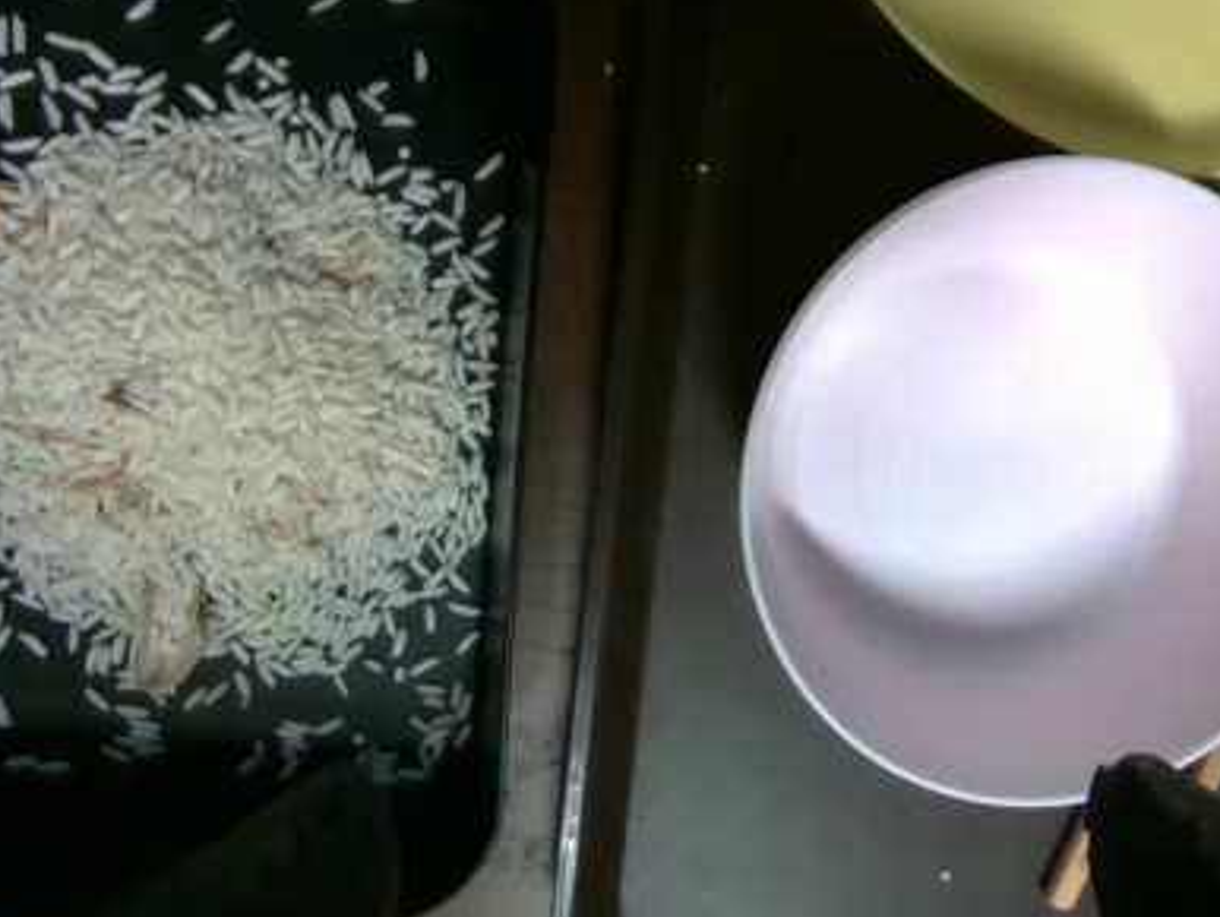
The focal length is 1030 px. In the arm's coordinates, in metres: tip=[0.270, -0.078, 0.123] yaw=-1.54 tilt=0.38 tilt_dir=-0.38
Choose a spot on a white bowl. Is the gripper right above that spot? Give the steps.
White bowl: at (1054, 466)
Where the gripper would land: (636, 539)
Offset right in the picture ≈ 0.095 m
Offset up in the picture ≈ 0.015 m
Picture right, in the arm's axes = (cos(yaw), sin(yaw)) = (cos(-1.54), sin(-1.54)) = (0.031, -1.000)
Picture up, in the arm's axes = (-sin(yaw), cos(yaw)) = (1.000, 0.031)
Move = offset right × picture right + offset up × picture up = 0.095 × (0.031, -1.000) + 0.015 × (1.000, 0.031) = (0.018, -0.095) m
Goal = tip + move = (0.270, -0.078) + (0.018, -0.095) = (0.288, -0.173) m
Length of the move = √(0.018² + (-0.095)²) = 0.097 m
Lined up (within 0.02 m)? 0.097 ≥ 0.02, so no
